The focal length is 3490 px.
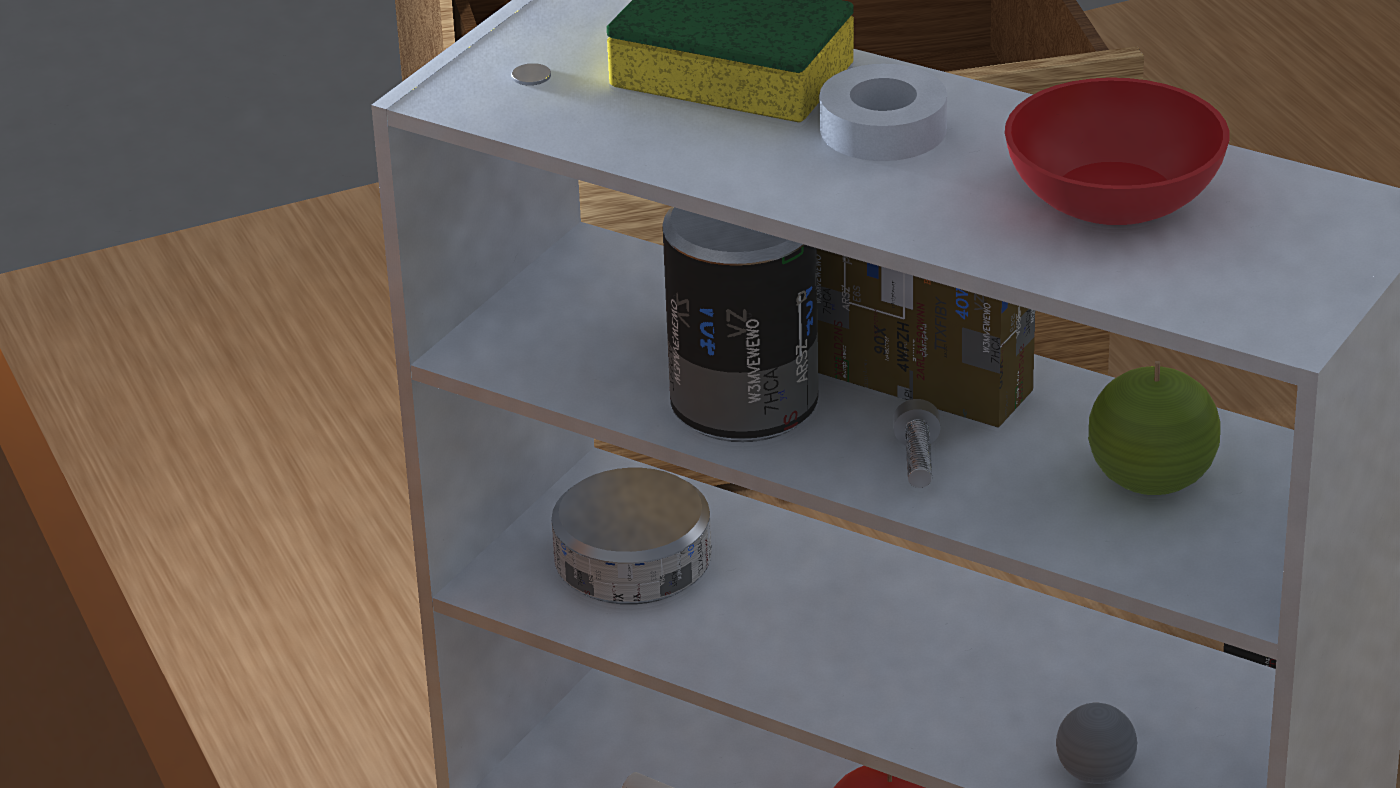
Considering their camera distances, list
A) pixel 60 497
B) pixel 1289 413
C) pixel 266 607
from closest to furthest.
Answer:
pixel 60 497 < pixel 266 607 < pixel 1289 413

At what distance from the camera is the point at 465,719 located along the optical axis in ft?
6.353

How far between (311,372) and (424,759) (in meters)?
0.418

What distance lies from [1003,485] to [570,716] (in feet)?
1.400

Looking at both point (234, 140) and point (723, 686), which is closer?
point (723, 686)

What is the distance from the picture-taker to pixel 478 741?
6.419 ft

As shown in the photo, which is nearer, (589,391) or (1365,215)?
(1365,215)

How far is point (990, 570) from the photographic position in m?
2.135

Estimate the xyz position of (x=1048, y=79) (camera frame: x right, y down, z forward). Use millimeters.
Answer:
(204, -184, 2041)

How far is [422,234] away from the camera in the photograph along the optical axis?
176.0cm

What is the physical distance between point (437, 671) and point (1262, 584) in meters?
0.498

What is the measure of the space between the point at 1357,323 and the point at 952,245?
0.187m

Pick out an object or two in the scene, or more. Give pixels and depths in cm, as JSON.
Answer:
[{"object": "ball", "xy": [1096, 743], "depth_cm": 170.0}, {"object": "bowl", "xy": [1116, 148], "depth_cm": 163.2}]

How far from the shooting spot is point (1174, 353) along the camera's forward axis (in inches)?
91.61

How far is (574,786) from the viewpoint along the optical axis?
6.449 feet

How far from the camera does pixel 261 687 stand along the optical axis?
2062 millimetres

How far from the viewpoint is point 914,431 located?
1692mm

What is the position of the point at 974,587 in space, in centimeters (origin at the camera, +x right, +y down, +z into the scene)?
(14.6, 10.3, 186.1)
